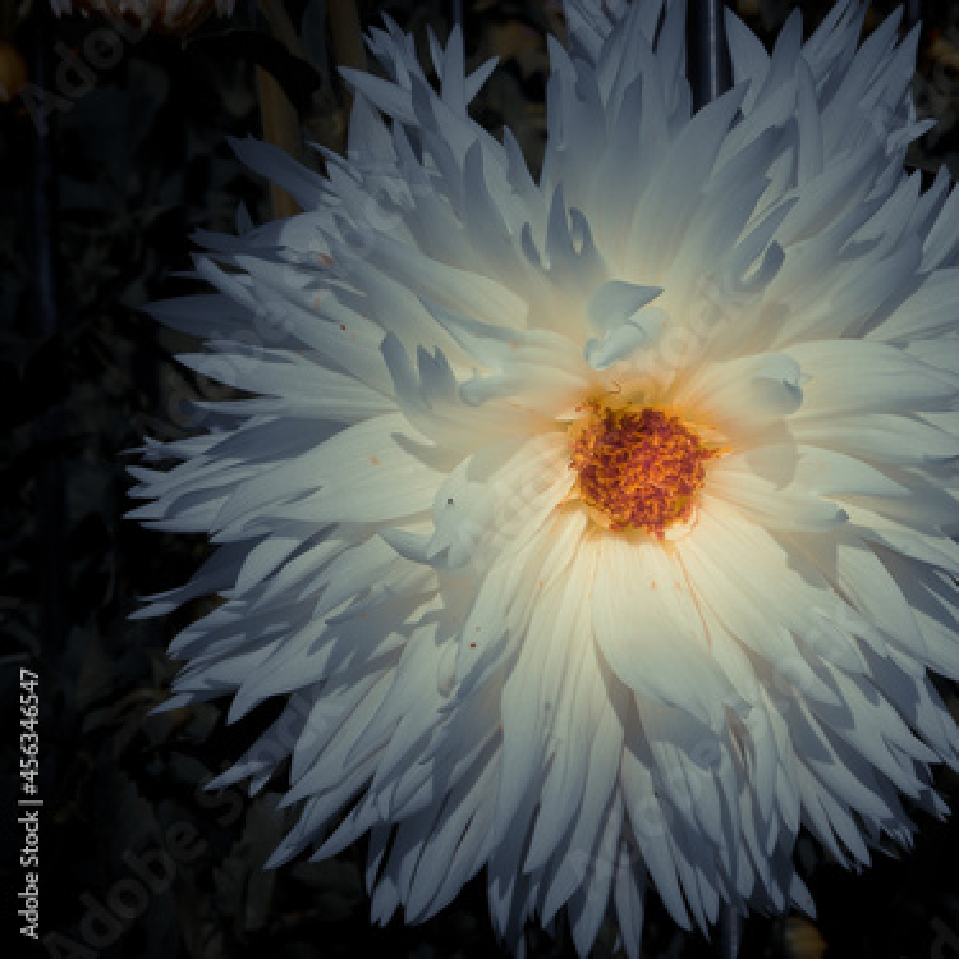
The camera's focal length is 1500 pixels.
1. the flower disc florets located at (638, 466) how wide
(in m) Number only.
0.022
